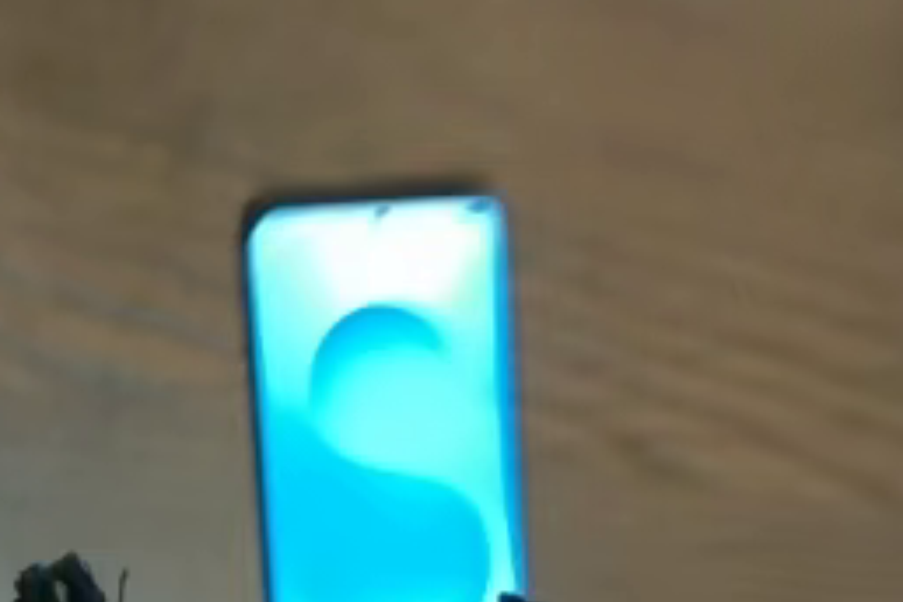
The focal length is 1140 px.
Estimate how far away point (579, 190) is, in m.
0.343
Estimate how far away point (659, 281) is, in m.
0.350
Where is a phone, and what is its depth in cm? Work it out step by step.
Location: (372, 267)
Opposite edges: (259, 492), (518, 477)
Size in the image = sqrt((518 - 259)**2 + (492 - 477)**2) = 259 px
True size ~ 7.5 cm
Depth = focal length * true size / size in the image = 1140 * 7.5 / 259 = 33.0 cm
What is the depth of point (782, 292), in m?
0.363
